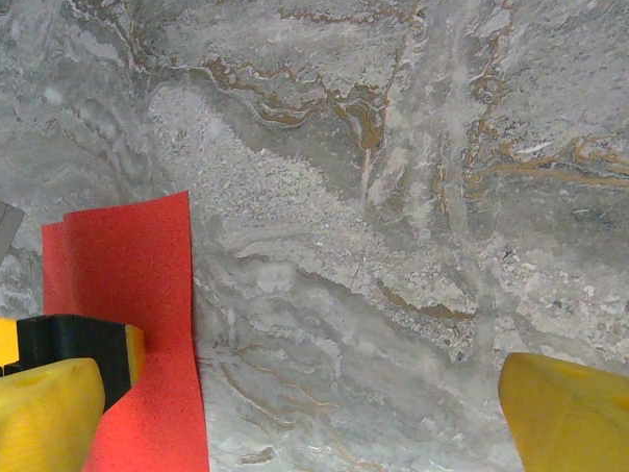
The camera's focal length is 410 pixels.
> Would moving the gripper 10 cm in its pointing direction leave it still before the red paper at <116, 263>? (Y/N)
Y.
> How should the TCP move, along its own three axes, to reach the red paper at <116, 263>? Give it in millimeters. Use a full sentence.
The TCP reaches the red paper at <116, 263> after a tool-frame translation of 126 mm to the left, 73 mm down and 173 mm forward.
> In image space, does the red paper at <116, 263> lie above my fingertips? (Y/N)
Y.
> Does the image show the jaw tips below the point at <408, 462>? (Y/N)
N.
